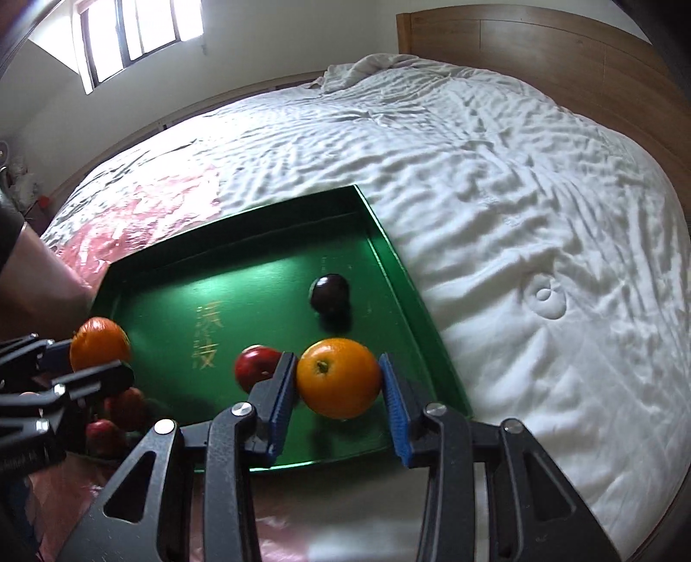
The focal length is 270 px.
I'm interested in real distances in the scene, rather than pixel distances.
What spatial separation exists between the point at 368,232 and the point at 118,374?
0.22m

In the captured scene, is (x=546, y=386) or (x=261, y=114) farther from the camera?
(x=261, y=114)

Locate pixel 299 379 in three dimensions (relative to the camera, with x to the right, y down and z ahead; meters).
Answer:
(-0.016, 0.037, 0.106)

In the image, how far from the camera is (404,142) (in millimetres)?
351

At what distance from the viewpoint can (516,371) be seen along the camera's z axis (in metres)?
0.13

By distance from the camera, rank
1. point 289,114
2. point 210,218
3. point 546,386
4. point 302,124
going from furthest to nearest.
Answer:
point 289,114
point 302,124
point 210,218
point 546,386

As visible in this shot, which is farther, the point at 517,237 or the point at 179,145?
the point at 179,145

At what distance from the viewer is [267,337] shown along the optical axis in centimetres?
18.3

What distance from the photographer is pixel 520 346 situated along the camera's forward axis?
0.14m

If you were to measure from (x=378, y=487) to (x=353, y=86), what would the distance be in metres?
1.08

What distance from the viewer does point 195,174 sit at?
1.283 ft

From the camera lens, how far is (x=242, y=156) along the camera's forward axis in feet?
1.39

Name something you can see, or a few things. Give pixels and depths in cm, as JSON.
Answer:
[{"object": "glossy pink sheet", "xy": [143, 208], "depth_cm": 32.8}, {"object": "crumpled white pillow", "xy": [367, 69], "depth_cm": 76.2}, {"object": "green tray", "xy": [415, 298], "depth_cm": 15.6}, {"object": "wrinkled white quilt", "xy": [540, 242], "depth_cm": 19.5}, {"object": "bed", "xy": [497, 182], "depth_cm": 25.5}]

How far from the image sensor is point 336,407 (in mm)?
99

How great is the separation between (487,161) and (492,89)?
0.38 m

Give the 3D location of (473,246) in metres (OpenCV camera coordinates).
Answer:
(0.117, -0.038, 0.207)

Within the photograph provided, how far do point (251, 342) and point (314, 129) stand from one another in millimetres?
447

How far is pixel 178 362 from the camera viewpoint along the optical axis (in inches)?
6.84
